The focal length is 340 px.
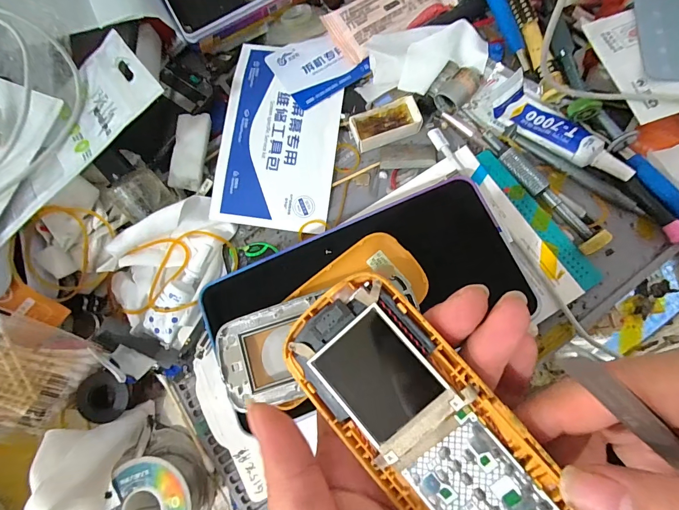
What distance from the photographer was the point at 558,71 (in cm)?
23.3

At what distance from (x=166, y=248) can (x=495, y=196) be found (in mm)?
230

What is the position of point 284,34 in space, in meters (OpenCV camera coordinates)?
(-0.043, -0.169, 0.266)

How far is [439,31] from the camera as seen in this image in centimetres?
24.9

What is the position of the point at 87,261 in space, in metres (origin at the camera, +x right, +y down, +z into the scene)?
(-0.174, 0.005, 0.238)

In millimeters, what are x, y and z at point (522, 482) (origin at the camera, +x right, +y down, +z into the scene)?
(63, 79, 119)

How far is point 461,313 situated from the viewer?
0.12 meters

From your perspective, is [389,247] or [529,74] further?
[529,74]

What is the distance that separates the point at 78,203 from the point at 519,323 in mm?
273

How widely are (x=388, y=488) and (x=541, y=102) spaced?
0.26 metres

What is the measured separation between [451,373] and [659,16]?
0.28 metres

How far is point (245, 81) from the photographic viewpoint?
0.26 m

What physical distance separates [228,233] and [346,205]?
8.7 cm

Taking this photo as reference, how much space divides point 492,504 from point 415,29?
0.29m

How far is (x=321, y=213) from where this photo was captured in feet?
0.80

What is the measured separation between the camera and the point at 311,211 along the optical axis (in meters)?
0.24

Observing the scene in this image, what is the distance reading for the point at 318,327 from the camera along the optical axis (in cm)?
13.1

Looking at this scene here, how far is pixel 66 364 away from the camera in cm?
21.0

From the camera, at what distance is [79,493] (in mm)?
177

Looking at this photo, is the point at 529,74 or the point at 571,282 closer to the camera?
the point at 571,282

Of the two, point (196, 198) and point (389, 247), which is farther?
point (196, 198)
